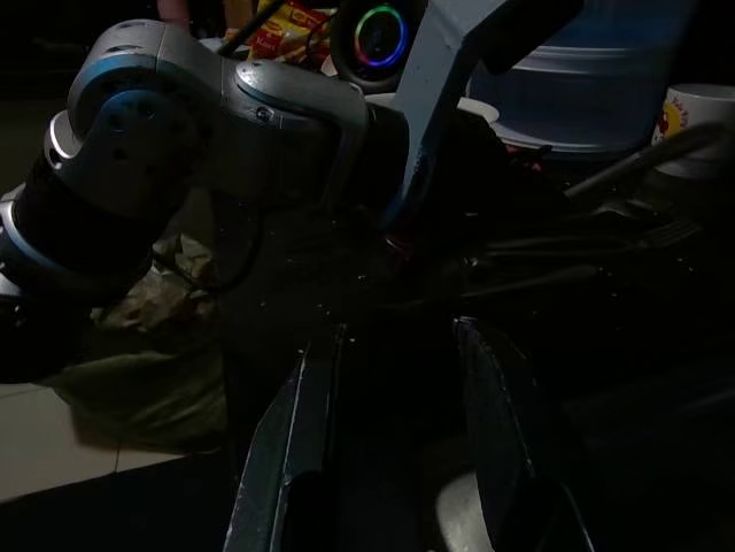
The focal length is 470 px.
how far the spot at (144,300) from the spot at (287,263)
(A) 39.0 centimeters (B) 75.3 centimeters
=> B
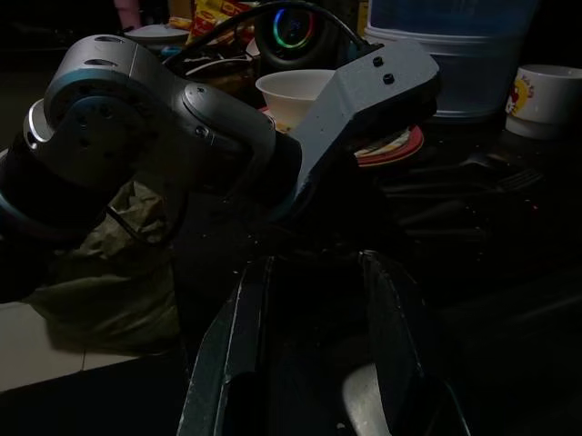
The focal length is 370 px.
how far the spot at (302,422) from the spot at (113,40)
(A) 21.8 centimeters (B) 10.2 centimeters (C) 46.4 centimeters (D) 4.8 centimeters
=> A
